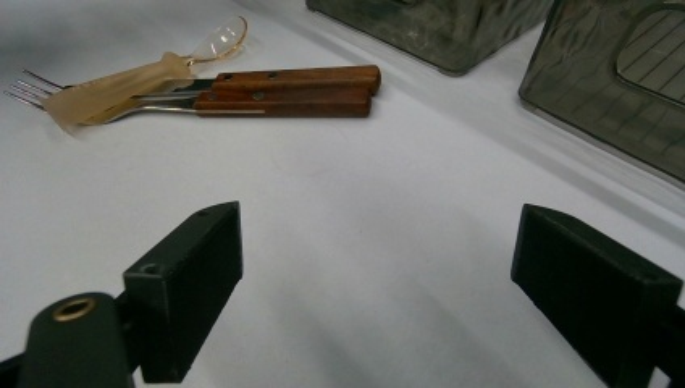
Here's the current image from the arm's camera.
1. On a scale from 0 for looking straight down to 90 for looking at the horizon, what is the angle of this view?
38°.
